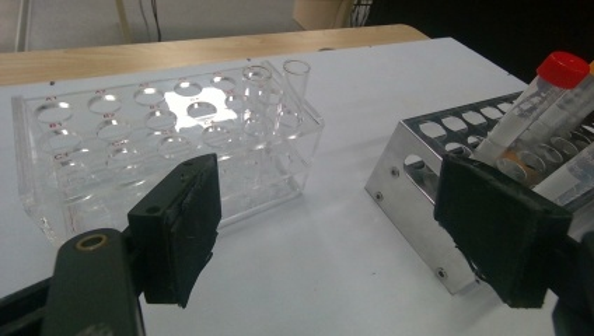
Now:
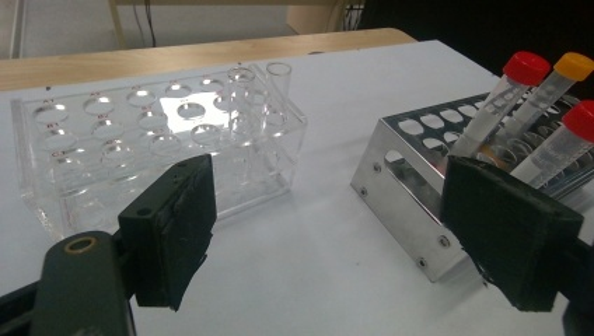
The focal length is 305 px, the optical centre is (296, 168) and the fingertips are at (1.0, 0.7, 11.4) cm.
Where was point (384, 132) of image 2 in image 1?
[404, 135]
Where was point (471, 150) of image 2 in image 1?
[495, 155]
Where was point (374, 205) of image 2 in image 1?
[390, 210]
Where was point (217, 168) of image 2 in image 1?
[228, 171]
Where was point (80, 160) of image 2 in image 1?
[84, 162]
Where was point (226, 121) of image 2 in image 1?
[238, 121]
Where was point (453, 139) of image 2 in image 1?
[475, 143]
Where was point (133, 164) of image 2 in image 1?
[141, 167]
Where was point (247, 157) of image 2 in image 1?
[259, 160]
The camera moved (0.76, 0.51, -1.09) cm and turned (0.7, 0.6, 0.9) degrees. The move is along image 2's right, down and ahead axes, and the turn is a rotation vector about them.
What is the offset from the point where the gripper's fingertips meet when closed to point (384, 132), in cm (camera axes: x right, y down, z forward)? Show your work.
Match in image 1: (404, 135)
Lens distortion: small
Corrected for the turn = (404, 135) rotated by (-0.7, -0.6, -0.9) degrees = (400, 137)
Disparity in x = 400 − 384 = 16 px
Pixels from centre = 400 − 296 = 104 px
Depth = (focal length × move right − pixels from centre × move ahead) ÷ disparity = (305 × 0.76 − 104 × (-1.09)) ÷ 16 = (231.8 − (-113.36)) ÷ 16 = 345.16 ÷ 16 = 21.6 cm
Right of the camera = (x − centre x) × depth ÷ focal length = (384 − 296) × 21.6 ÷ 305 = 6.2 cm
Down from the camera = (y − centre y) × depth ÷ focal length = (132 − 168) × 21.6 ÷ 305 = -2.5 cm
Offset = (right, down, depth) − fingertips = (6.2, -2.5, 21.6) − (1.0, 0.7, 11.4) = (5.2, -3.2, 10.2) cm
Would closing now pinch that exact spot? no
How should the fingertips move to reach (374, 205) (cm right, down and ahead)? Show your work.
Match in image 1: (390, 210)
Lens distortion: small
Corrected for the turn = (390, 210) rotated by (-0.7, -0.6, -0.9) degrees = (387, 212)
Disparity in x = 387 − 374 = 13 px
Pixels from centre = 387 − 296 = 91 px
Depth = (focal length × move right − pixels from centre × move ahead) ÷ disparity = (305 × 0.76 − 91 × (-1.09)) ÷ 13 = (231.8 − (-99.19)) ÷ 13 = 330.99 ÷ 13 = 25.5 cm
Right of the camera = (x − centre x) × depth ÷ focal length = (374 − 296) × 25.5 ÷ 305 = 6.5 cm
Down from the camera = (y − centre y) × depth ÷ focal length = (205 − 168) × 25.5 ÷ 305 = 3.1 cm
Offset = (right, down, depth) − fingertips = (6.5, 3.1, 25.5) − (1.0, 0.7, 11.4) = (5.5, 2.4, 14.1) cm
Would closing now pinch that exact spot? no
